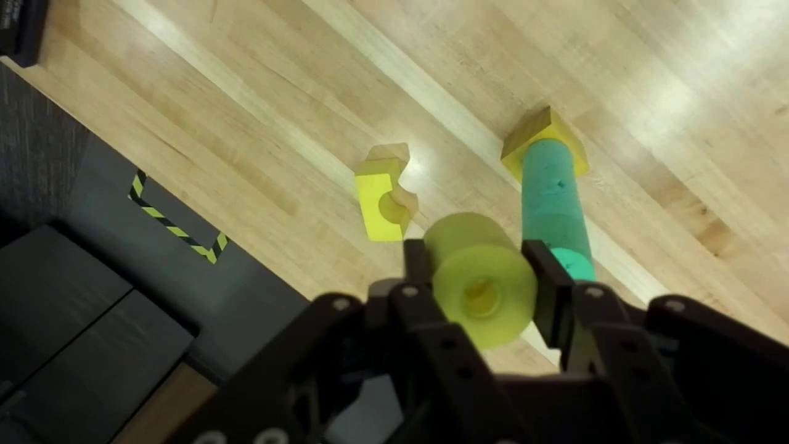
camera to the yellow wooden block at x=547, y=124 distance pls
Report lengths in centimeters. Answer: ~35.8 centimeters
